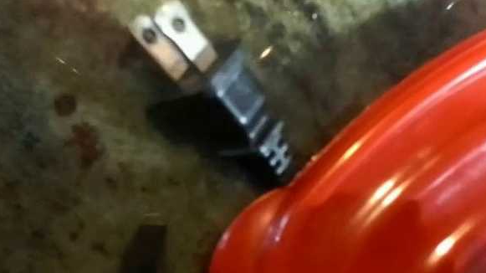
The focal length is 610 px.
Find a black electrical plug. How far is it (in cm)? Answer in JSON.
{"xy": [212, 110], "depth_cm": 14.2}
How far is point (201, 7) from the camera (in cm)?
15.9
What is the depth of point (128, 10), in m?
0.155
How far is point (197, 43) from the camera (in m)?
0.137
